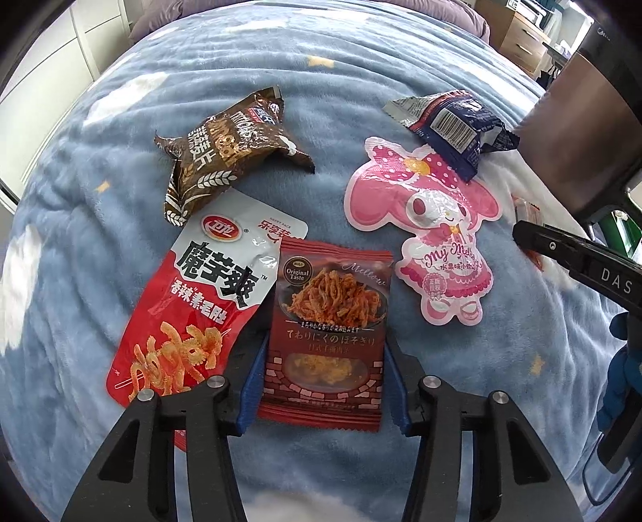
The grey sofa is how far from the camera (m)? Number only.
Not in frame

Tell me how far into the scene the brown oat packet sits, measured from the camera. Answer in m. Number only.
0.11

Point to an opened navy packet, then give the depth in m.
[453, 125], 0.13 m

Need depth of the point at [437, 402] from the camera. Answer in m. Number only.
0.06

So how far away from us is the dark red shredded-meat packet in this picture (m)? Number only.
0.10

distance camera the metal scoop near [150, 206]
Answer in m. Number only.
Not visible

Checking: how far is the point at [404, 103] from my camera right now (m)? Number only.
0.15

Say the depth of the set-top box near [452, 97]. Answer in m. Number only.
Not found

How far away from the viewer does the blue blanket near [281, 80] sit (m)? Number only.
0.16

